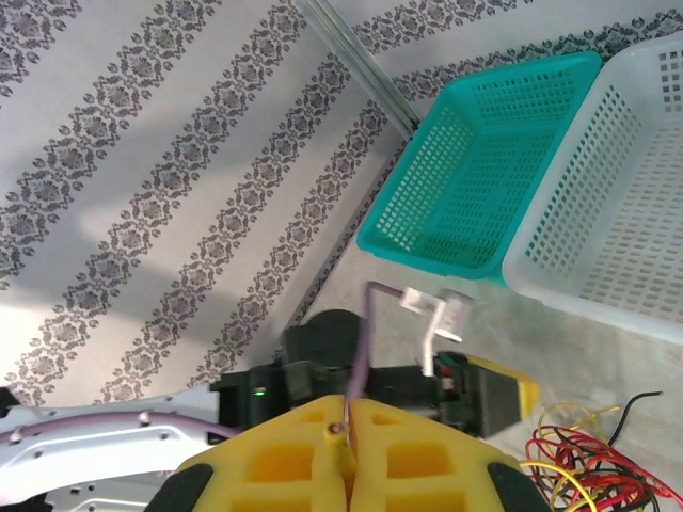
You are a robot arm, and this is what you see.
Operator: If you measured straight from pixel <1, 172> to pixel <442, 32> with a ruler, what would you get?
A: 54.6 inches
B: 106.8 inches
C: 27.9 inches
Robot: C
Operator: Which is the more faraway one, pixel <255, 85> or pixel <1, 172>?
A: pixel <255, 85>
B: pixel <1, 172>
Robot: A
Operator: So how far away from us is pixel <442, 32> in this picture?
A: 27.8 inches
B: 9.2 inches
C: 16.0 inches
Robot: A
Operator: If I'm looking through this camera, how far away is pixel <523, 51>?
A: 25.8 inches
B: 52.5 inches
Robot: A
